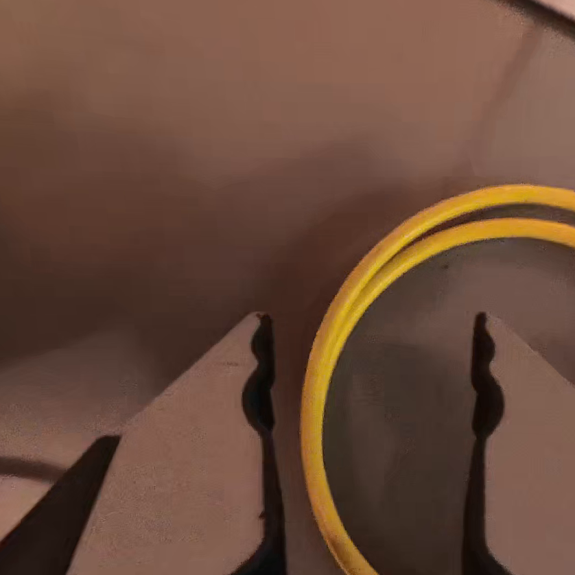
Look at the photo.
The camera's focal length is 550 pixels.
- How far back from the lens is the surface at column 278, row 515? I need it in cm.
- 7.6 centimetres
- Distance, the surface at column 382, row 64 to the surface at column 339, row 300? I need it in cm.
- 9.8 centimetres
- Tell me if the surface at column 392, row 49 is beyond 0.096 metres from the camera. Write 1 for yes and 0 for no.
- 1
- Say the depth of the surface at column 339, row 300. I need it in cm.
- 17.5 centimetres
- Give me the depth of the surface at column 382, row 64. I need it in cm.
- 21.7 centimetres
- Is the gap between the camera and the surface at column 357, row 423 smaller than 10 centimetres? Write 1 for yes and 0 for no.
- 0
